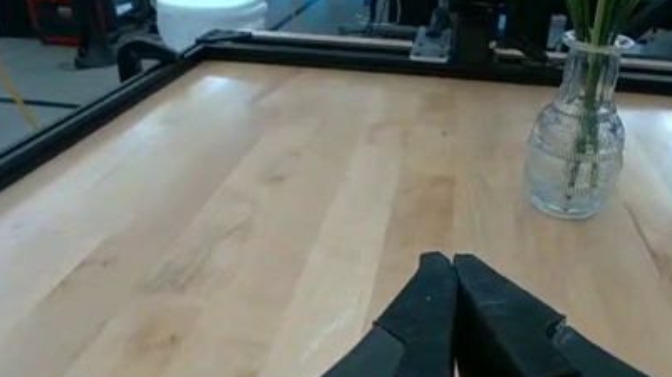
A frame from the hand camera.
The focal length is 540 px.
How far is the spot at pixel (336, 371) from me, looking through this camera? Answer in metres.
0.064 metres
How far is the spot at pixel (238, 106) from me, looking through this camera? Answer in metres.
0.609 metres
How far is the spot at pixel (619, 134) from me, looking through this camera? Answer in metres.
0.374 metres
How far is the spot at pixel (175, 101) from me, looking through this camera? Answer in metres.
0.624 metres
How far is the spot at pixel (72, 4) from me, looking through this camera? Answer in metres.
3.502 metres
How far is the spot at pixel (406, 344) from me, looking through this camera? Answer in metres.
0.068 metres
